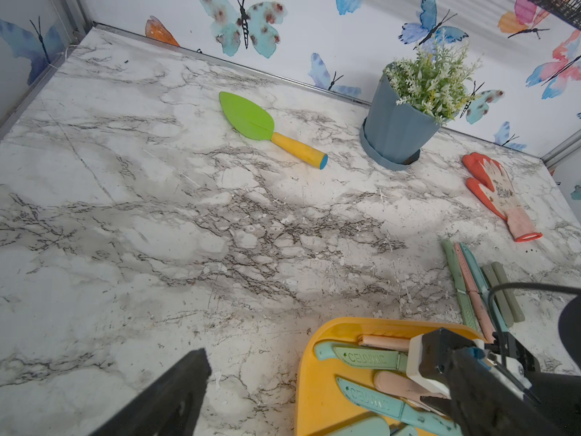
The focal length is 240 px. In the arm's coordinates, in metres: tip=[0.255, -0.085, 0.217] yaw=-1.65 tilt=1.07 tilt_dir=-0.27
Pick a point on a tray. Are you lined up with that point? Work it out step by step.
Tray: at (325, 412)
Going straight down, the gripper lands at: (261, 378)
Offset right in the picture ≈ 0.068 m
Offset up in the picture ≈ -0.030 m
Picture right, in the arm's axes = (cos(yaw), sin(yaw)) = (cos(-1.65), sin(-1.65)) = (-0.079, -0.997)
Picture up, in the arm's axes = (-sin(yaw), cos(yaw)) = (0.997, -0.079)
Move = offset right * picture right + offset up * picture up = 0.068 * (-0.079, -0.997) + (-0.030) * (0.997, -0.079) = (-0.035, -0.065) m
Goal = tip + move = (0.255, -0.085) + (-0.035, -0.065) = (0.220, -0.150) m
Length of the move = sqrt((-0.035)^2 + (-0.065)^2) = 0.074 m
Lined up (within 0.02 m)? 0.074 >= 0.02, so no
